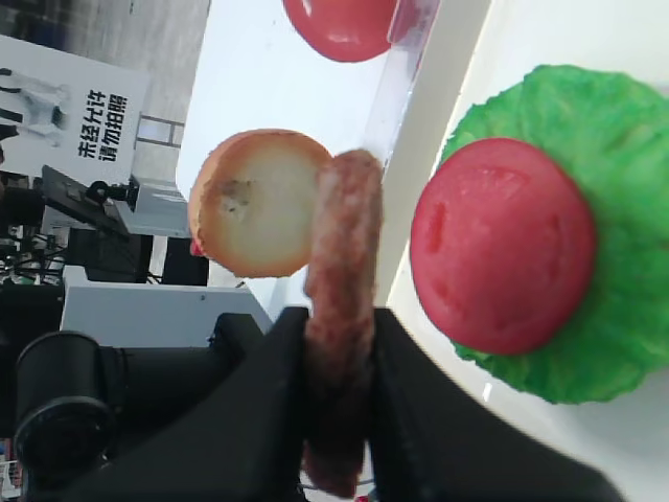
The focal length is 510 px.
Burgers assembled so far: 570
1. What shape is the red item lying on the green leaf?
Round
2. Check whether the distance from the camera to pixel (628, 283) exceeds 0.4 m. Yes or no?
No.
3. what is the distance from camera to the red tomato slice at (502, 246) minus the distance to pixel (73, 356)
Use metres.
-0.206 m.
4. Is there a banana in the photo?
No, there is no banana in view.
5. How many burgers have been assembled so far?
570 burgers
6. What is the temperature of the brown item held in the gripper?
Can't tell from the photo
